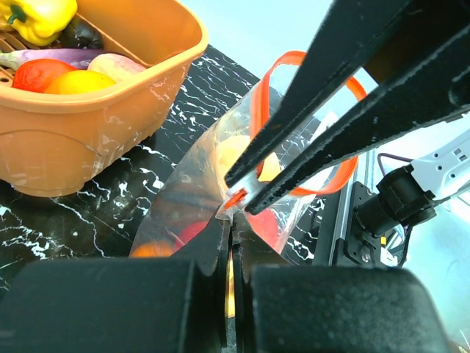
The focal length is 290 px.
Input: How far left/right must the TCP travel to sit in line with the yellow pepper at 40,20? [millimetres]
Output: left: 250
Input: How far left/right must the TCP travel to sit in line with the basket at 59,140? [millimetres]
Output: left: 147
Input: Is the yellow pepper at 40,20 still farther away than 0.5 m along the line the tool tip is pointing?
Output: no
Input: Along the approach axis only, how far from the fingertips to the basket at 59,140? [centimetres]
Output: 10
